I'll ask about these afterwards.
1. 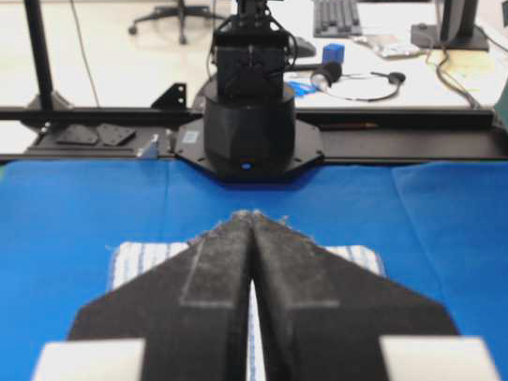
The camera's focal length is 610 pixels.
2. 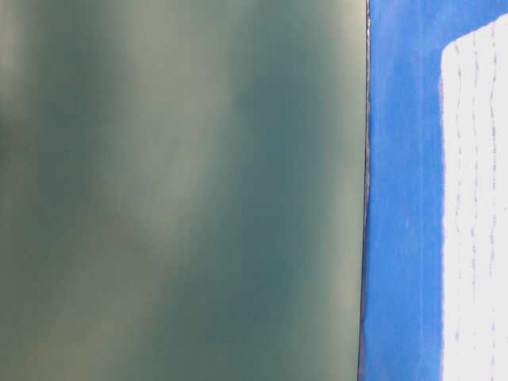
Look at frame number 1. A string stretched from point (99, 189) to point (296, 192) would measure 25 centimeters.
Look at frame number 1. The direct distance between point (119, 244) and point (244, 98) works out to 23 centimeters.
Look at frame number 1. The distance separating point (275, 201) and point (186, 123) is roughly 22 centimeters.
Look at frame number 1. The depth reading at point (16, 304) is 57 centimeters.
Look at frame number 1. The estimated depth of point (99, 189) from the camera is 76 centimeters.
